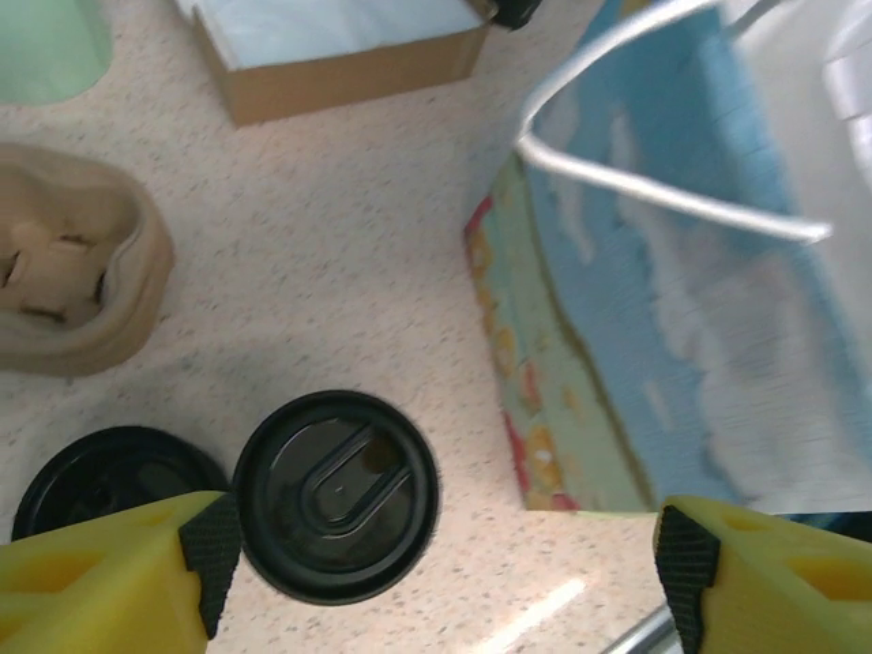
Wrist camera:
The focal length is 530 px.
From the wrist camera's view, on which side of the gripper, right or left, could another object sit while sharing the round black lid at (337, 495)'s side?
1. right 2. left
2
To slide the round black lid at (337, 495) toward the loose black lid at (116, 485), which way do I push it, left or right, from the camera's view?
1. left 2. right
1
